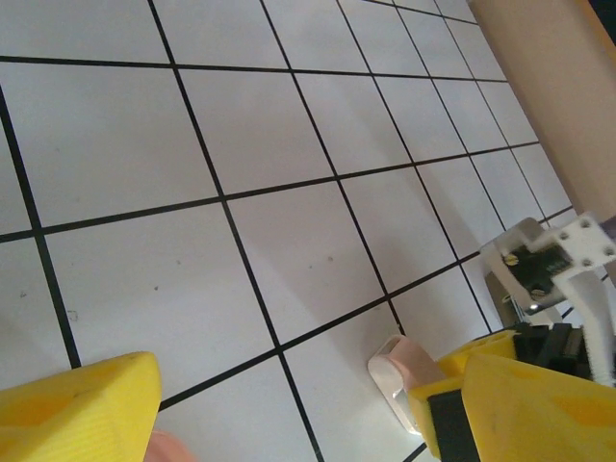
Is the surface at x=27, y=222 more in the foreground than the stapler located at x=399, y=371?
Yes
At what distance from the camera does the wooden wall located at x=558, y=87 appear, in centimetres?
About 55.6 cm
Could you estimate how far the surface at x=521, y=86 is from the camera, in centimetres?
About 59.2 cm
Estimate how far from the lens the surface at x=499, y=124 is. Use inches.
About 19.2 in
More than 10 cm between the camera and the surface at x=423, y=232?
Yes
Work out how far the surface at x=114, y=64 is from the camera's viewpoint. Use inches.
About 9.3 in
